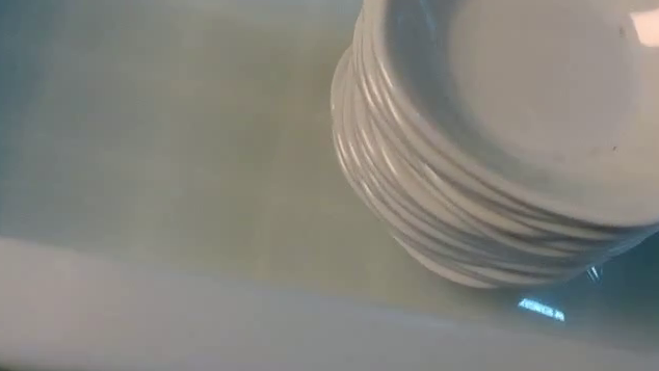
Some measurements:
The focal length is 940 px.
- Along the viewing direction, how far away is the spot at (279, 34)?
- 41.9 cm.
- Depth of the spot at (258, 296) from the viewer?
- 23.9 cm.
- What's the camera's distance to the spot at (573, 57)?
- 33.0 cm.
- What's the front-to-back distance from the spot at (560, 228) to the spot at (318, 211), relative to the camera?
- 10.2 cm.
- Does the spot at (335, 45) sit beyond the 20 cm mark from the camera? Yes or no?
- Yes.
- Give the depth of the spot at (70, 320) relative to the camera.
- 23.1 cm.
